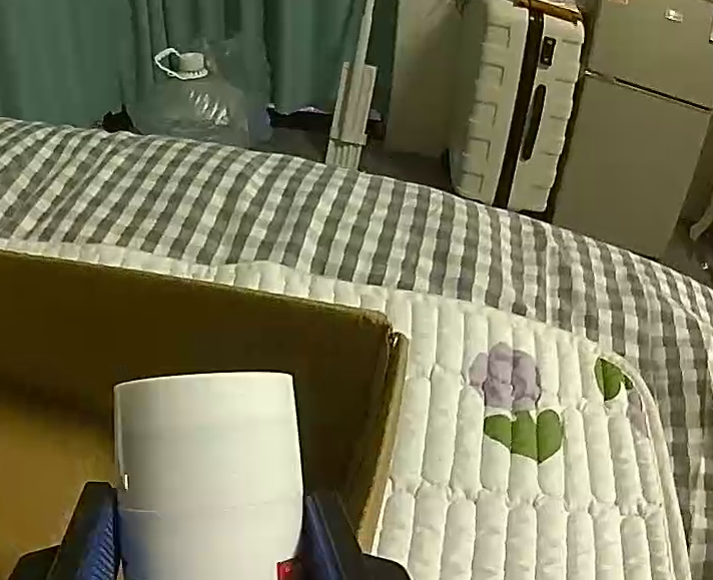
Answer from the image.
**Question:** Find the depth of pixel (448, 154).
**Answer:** 2.12 metres

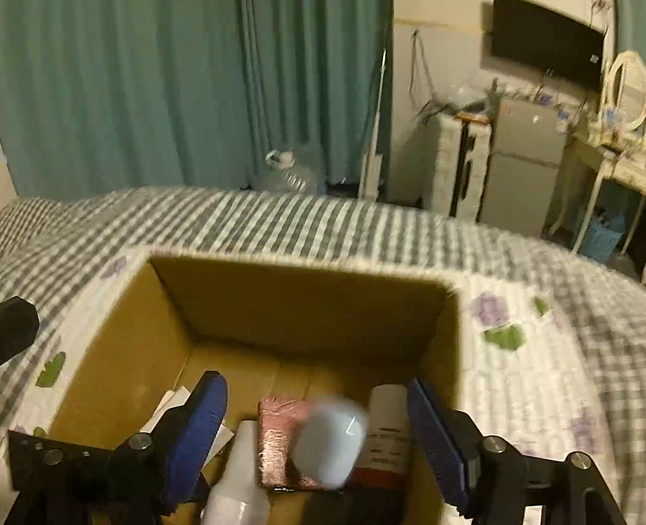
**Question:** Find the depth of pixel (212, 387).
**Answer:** 0.10 metres

